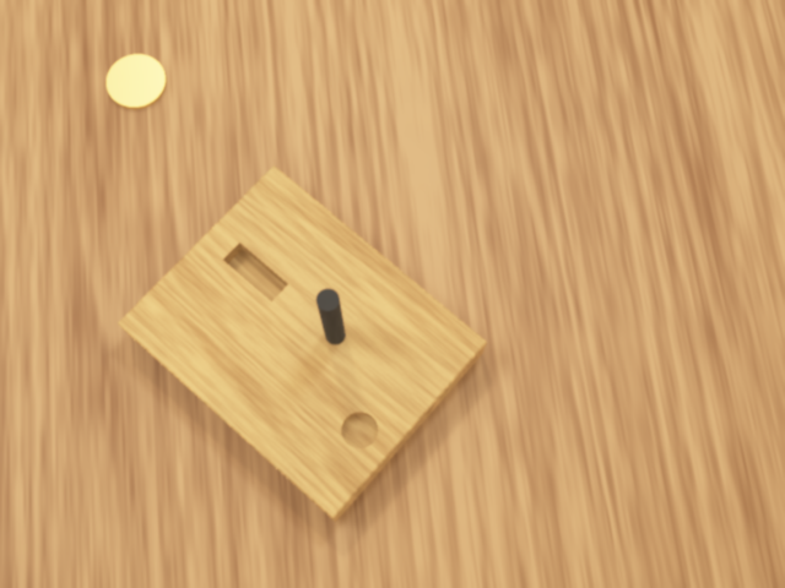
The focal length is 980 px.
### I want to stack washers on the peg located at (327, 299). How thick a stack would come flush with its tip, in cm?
4.1

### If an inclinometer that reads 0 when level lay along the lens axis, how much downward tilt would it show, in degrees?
73

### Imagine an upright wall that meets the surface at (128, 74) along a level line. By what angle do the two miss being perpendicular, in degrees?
0

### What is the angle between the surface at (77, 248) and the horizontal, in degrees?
0

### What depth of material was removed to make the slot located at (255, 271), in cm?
0.7

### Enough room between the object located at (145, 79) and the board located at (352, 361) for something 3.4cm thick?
yes

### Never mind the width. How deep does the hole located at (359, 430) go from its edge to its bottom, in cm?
0.4

